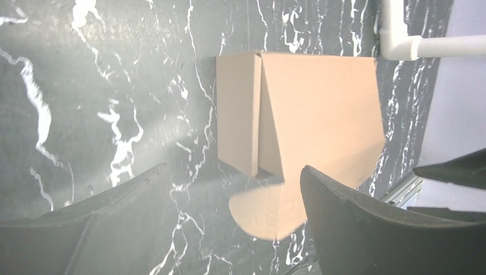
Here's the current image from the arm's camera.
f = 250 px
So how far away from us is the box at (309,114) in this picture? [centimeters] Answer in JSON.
{"value_cm": 19.9}
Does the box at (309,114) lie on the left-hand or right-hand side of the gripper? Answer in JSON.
{"value": "right"}
